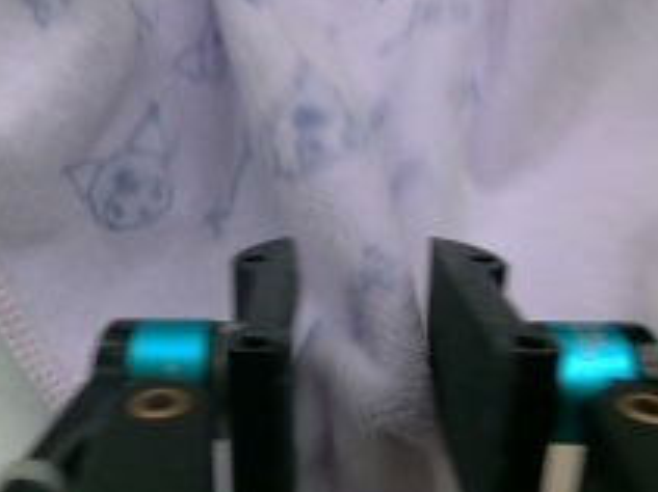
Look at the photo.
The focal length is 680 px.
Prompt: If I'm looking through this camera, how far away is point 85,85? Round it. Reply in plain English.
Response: The camera's distance to point 85,85 comes out to 0.13m.

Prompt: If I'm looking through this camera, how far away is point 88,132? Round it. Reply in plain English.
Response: The camera's distance to point 88,132 comes out to 0.14m.

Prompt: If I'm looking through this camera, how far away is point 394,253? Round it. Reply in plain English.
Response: The camera's distance to point 394,253 comes out to 0.11m.

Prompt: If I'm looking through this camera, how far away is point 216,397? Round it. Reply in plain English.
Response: The camera's distance to point 216,397 comes out to 0.08m.

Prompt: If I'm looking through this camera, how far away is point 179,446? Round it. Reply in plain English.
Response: The camera's distance to point 179,446 comes out to 0.06m.

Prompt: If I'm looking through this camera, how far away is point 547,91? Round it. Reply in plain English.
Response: The camera's distance to point 547,91 comes out to 0.17m.

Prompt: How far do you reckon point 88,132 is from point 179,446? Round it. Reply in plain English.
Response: From point 88,132 to point 179,446 it is 0.10m.

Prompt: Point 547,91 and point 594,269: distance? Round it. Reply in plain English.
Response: Point 547,91 and point 594,269 are 0.05m apart.

